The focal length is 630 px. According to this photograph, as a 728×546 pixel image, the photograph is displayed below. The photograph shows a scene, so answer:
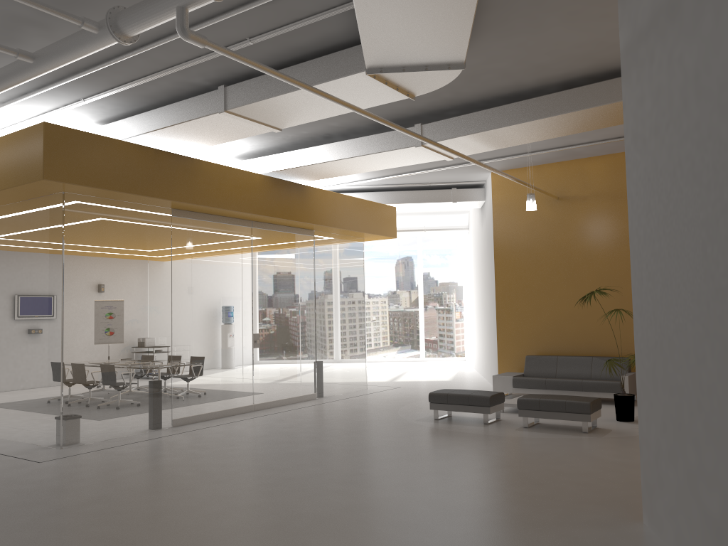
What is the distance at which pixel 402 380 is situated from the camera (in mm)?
15167

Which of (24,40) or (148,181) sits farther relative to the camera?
(148,181)

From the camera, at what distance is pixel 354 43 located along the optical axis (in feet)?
22.0

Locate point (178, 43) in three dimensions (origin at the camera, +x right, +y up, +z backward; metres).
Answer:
(-1.94, 2.41, -6.62)

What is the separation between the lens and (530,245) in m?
12.6

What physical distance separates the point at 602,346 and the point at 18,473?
9.54 metres

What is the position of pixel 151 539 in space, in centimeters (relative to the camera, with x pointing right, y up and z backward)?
(-156, -196, -464)

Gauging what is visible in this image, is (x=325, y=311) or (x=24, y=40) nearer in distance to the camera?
(x=24, y=40)

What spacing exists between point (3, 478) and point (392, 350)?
600 inches

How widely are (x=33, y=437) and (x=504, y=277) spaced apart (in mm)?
8762

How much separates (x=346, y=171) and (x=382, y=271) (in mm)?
10735

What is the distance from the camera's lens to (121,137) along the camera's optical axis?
879 cm

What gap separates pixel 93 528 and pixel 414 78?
516 centimetres

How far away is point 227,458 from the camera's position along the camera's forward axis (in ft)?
23.8

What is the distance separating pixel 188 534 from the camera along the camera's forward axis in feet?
15.5

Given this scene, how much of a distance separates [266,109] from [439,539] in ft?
17.2

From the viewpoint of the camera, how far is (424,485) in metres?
5.91

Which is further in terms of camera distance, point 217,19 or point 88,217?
point 88,217

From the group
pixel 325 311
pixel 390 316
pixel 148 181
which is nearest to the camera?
pixel 148 181

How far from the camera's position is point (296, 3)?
584 centimetres

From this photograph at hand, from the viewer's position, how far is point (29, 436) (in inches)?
329

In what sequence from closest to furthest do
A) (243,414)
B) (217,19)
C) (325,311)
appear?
(217,19) → (243,414) → (325,311)

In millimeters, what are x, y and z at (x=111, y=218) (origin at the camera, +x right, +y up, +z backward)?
(-3492, 751, -8710)
